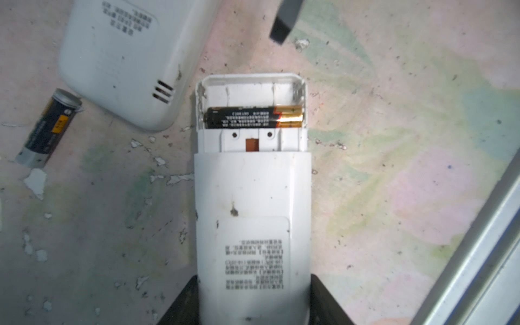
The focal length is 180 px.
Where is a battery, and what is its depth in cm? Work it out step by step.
Position in the image: (273, 116)
Opposite edges: (204, 118), (303, 116)
Size in the image = sqrt((303 - 204)^2 + (118 - 116)^2) = 99 px
Actual size ≈ 4.6 cm
Distance = focal length * actual size / size in the image = 180 * 4.6 / 99 = 8.4 cm
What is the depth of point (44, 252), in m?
0.110
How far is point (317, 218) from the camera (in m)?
0.100
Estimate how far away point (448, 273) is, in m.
0.100
